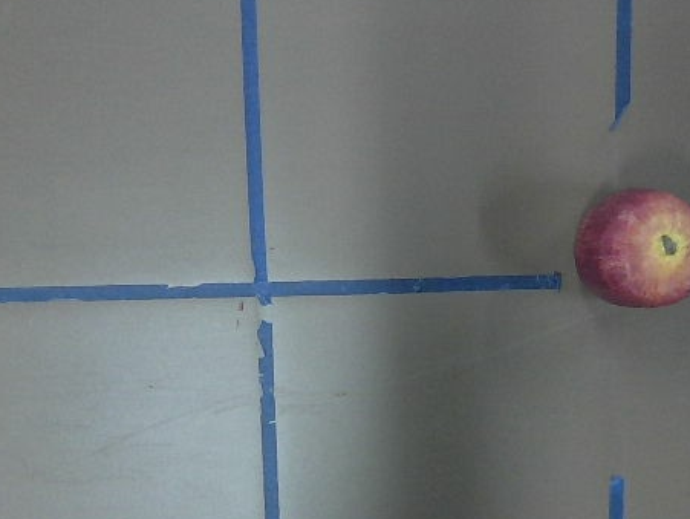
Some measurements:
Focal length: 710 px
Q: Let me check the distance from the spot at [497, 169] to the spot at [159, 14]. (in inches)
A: I'd say 9.4 inches.
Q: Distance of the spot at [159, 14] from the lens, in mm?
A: The camera is 471 millimeters from the spot at [159, 14].
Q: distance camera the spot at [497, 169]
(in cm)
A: About 46.7 centimeters.
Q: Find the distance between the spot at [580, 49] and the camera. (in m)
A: Somewhere near 0.461 meters.
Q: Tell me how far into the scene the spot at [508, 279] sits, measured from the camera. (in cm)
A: Its depth is about 46.9 centimeters.
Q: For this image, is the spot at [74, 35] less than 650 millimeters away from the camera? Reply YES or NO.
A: YES
